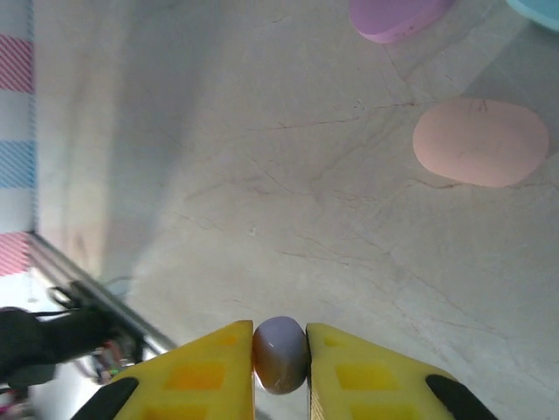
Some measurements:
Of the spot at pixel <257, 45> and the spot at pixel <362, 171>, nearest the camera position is the spot at pixel <362, 171>.
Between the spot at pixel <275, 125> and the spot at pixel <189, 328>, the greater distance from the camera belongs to the spot at pixel <189, 328>.
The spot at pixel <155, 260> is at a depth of 15.6 inches.
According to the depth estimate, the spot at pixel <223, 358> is 2.8 inches from the camera.
